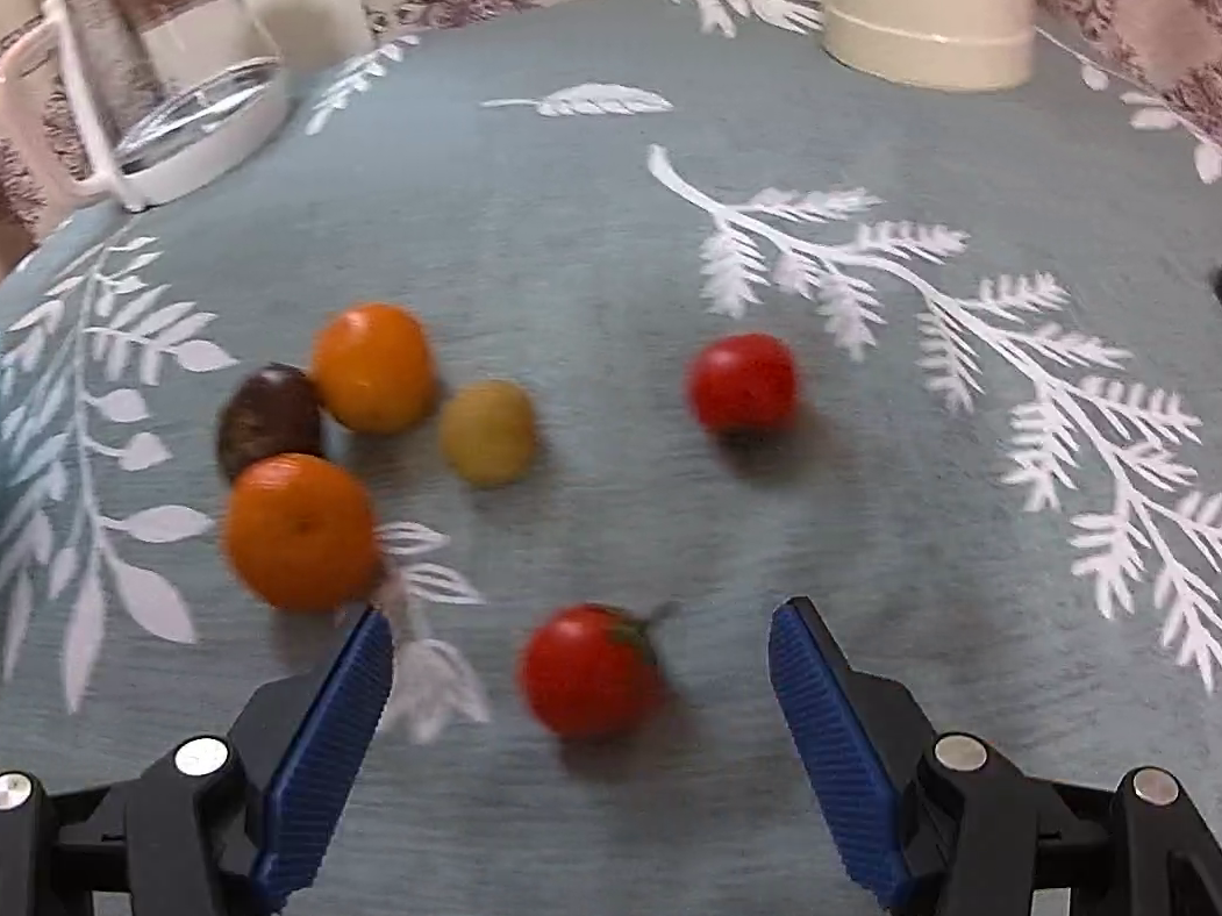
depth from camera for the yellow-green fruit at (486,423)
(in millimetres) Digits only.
180
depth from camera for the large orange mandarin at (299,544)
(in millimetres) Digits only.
157
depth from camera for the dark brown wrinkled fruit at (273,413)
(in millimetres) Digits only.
189
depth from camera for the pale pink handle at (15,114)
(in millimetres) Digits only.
509
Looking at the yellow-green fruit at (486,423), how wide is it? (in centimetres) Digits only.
2.5
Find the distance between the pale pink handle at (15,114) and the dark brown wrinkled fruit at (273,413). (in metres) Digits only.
0.667
